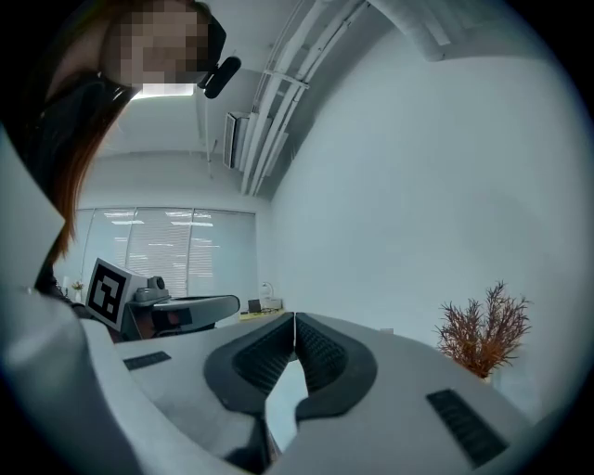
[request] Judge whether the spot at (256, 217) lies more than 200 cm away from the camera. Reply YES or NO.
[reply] YES
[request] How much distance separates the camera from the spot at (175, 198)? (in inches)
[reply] 75.7
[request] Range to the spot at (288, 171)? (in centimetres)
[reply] 192.4
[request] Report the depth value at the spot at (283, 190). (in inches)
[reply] 81.1
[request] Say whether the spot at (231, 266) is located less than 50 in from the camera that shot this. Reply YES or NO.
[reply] NO
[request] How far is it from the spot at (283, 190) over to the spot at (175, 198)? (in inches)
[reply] 74.7
